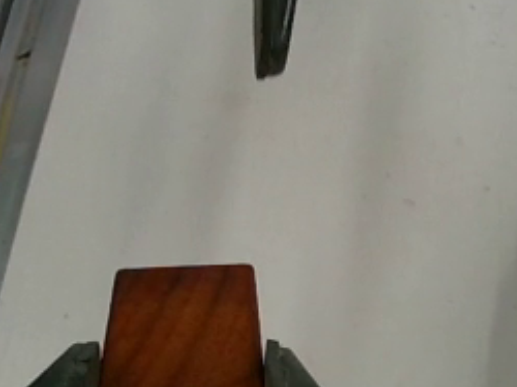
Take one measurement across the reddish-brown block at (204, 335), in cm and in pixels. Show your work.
Physical size ~ 2.9 cm
Edges: (107, 338), (260, 334)
Size in the image = sqrt((260 - 107)**2 + (338 - 334)**2) = 153 px
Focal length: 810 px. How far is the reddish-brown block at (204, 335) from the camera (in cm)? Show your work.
Depth = focal length * physical size / size in the image = 810 * 2.9 / 153 = 15.4 cm
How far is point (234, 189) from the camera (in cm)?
43.8
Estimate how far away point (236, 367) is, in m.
0.147
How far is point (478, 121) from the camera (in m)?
0.457
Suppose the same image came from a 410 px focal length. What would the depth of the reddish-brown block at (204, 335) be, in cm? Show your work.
Depth = focal length * physical size / size in the image = 410 * 2.9 / 153 = 7.8 cm
